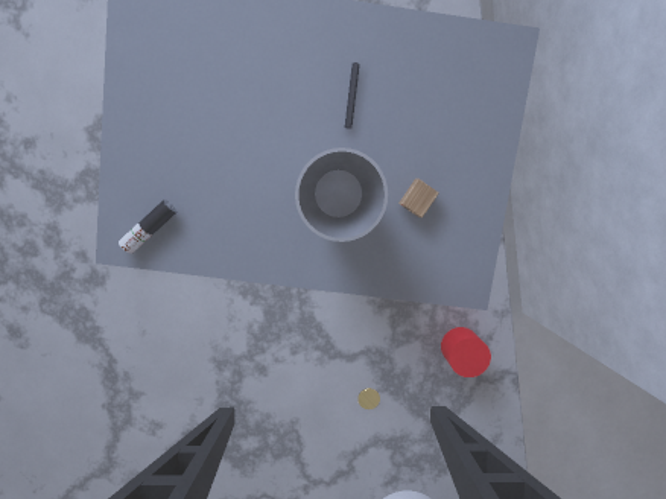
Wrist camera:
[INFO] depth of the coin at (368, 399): 0.49 metres.
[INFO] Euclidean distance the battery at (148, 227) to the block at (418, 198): 0.28 metres.
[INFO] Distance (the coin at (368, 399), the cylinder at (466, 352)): 0.12 metres.
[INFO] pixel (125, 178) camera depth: 0.46 metres.
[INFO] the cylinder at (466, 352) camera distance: 0.45 metres.
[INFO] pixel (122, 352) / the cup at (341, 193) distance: 0.30 metres.
